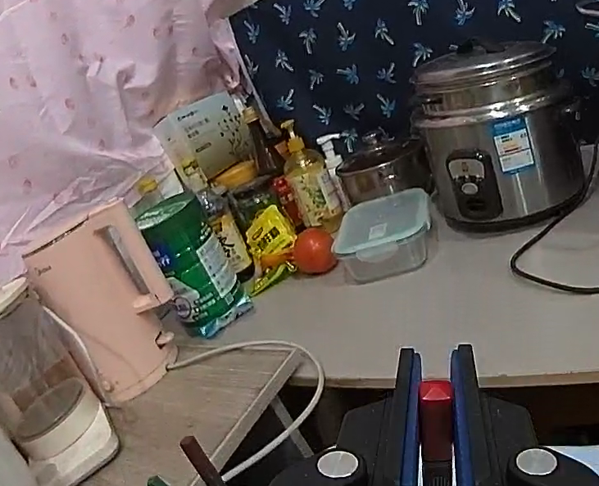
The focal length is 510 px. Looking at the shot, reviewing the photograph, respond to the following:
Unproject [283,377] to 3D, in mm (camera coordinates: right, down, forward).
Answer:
(-24, 159, 593)

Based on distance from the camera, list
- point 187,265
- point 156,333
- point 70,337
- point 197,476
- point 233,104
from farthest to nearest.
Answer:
point 233,104, point 187,265, point 156,333, point 70,337, point 197,476

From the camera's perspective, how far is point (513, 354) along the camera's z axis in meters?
0.477

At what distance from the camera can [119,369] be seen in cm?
65.9

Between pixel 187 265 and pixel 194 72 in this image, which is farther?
pixel 194 72

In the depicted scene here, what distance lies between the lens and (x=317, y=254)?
84.2 centimetres

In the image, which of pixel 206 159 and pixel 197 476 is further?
pixel 206 159

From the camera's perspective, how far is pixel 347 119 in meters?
1.137

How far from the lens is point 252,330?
77.4 centimetres

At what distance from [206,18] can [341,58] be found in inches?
12.57

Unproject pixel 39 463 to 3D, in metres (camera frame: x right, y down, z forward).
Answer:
(-0.349, 0.268, 0.543)

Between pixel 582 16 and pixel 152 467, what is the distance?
0.959 meters

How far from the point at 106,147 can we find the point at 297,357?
0.555 metres

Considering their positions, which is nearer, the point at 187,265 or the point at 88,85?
the point at 187,265

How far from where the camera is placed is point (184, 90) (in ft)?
3.555

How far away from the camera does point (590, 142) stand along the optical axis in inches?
34.69

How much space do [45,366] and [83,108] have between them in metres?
0.442

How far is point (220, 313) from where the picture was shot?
31.74 inches

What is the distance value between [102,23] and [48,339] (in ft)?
1.922

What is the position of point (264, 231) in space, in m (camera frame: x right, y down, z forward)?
(-0.067, -0.020, 0.956)

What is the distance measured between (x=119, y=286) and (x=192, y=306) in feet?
0.503

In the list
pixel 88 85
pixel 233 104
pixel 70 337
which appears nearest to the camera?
pixel 70 337

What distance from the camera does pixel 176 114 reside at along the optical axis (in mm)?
1047
